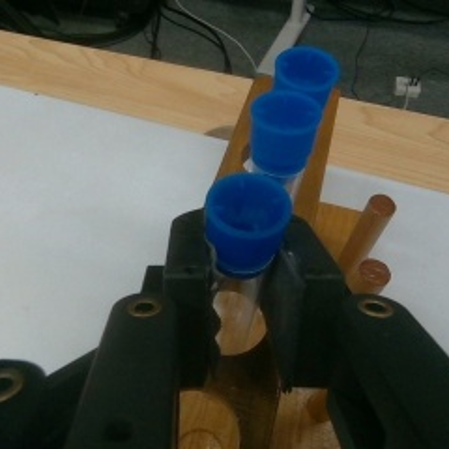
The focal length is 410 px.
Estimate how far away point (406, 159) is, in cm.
28.0
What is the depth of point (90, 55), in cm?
37.3
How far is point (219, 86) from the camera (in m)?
0.337
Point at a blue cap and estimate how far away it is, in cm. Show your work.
Pixel: (307, 68)
Endpoints: (275, 60), (335, 83)
Apparent size = √((335 - 275)² + (83 - 60)²) = 64 px
Real size ≈ 1.3 cm
Distance = focal length · real size / apparent size = 410 · 1.3 / 64 = 8.3 cm
